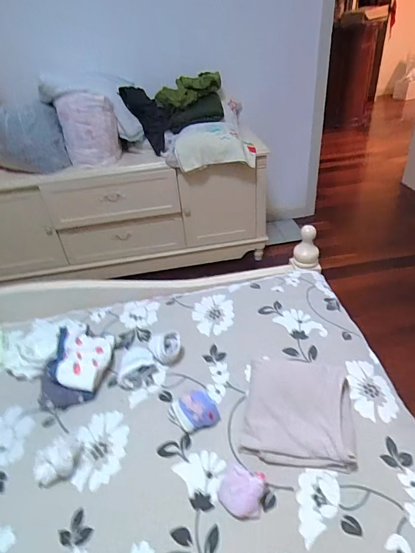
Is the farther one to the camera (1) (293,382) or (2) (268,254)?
(2) (268,254)

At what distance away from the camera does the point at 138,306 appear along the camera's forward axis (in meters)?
1.016

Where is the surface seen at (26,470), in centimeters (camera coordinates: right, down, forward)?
(-34.0, 36.4, 68.2)

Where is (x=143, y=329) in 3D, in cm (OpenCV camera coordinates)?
(-16.3, 13.5, 93.4)

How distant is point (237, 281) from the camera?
1.086m

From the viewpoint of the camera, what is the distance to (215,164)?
1.595 meters

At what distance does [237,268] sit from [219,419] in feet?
4.430

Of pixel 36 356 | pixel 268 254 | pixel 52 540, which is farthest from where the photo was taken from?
pixel 268 254

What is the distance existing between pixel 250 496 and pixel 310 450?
0.433ft

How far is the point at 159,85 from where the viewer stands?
67.89 inches

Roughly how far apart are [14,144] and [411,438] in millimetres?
1666

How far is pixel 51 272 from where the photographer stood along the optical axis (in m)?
1.845

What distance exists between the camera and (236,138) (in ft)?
5.257

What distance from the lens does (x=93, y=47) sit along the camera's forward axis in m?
1.495

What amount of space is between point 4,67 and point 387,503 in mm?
1993

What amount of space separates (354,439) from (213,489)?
0.868ft

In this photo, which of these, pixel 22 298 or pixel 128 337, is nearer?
pixel 128 337

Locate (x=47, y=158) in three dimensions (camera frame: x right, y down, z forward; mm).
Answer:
(-673, -497, 1527)

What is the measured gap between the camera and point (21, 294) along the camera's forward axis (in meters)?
1.015

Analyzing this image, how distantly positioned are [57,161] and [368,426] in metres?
1.494

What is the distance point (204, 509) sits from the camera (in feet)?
1.976

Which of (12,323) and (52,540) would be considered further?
(12,323)

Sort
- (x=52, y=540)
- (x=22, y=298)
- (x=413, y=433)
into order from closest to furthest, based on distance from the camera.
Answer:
(x=52, y=540) → (x=413, y=433) → (x=22, y=298)
